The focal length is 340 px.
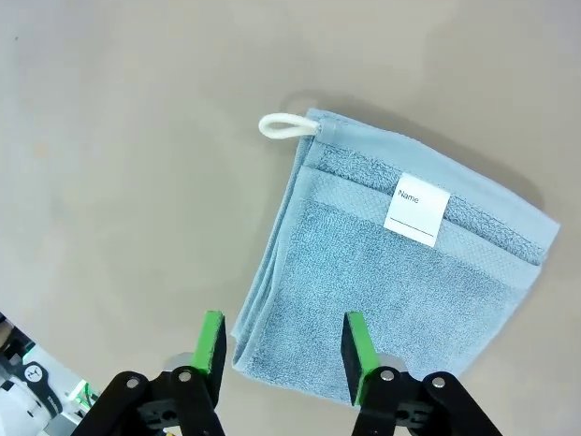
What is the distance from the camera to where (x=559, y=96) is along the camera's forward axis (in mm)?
146

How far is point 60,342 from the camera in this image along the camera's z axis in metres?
0.34

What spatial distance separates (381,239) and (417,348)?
9.3cm

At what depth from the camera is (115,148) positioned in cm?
22.1

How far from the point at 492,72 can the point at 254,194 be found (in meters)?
0.16

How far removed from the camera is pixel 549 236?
0.559 feet

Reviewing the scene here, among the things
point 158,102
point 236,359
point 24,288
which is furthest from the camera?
point 24,288

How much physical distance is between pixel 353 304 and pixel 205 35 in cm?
19.5

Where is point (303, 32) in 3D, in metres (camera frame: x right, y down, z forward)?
(0.007, -0.103, 0.169)

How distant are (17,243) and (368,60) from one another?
15.45 inches

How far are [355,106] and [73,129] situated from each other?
21.2 centimetres

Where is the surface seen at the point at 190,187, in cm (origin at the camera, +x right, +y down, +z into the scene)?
(-6.7, -2.0, 21.9)

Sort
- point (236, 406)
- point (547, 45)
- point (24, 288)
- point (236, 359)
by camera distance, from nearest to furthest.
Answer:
point (547, 45)
point (236, 359)
point (236, 406)
point (24, 288)

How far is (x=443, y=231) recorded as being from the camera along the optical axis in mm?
183

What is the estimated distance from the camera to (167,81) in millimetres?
195

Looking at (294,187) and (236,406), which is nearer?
(294,187)

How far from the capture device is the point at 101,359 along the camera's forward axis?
1.075 feet

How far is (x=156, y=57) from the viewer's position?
0.625ft

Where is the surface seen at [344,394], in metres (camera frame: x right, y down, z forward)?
(0.044, 0.141, 0.244)

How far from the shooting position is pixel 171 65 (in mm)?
190

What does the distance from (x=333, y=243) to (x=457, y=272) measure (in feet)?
0.26

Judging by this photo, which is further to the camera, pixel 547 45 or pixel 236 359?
pixel 236 359
